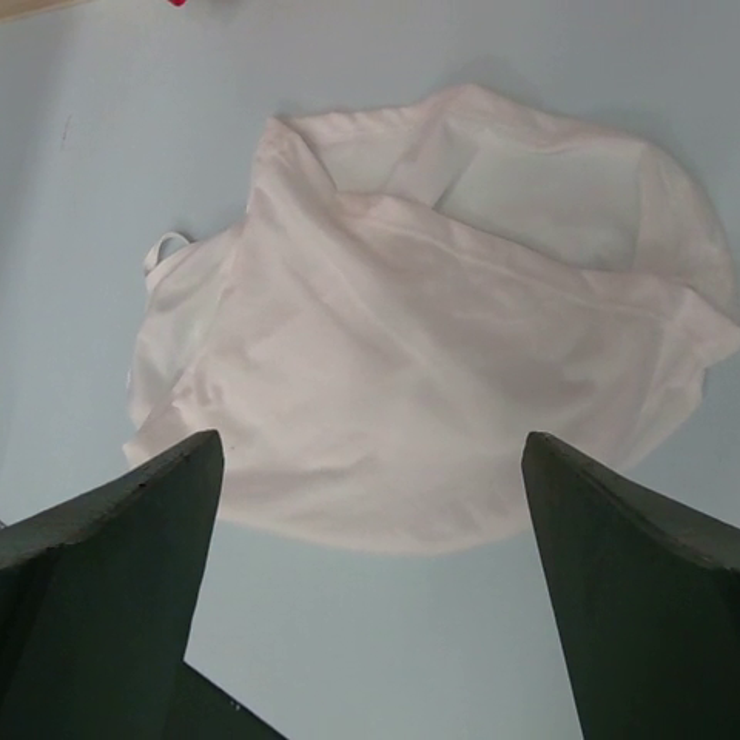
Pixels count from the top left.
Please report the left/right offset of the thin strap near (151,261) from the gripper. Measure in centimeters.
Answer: 15.4 left
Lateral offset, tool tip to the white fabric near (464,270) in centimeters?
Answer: 4.7 right
